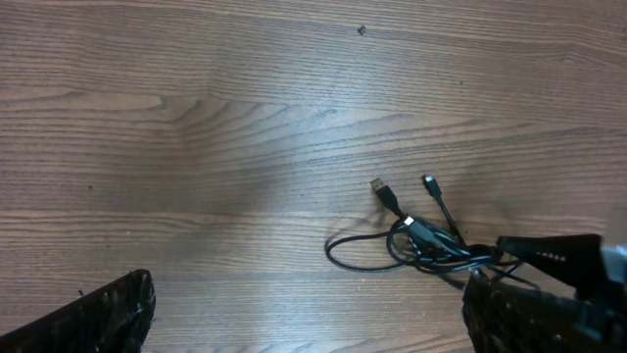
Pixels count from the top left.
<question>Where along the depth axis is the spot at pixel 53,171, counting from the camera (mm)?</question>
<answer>323 millimeters.</answer>
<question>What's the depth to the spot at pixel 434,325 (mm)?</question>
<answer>416 millimeters.</answer>
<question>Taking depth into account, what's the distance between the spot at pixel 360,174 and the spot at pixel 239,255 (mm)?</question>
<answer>168 millimeters.</answer>
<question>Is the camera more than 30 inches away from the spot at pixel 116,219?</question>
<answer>No.</answer>
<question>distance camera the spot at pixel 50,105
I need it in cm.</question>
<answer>31.6 centimeters.</answer>
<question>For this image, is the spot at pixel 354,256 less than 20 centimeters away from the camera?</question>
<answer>No.</answer>
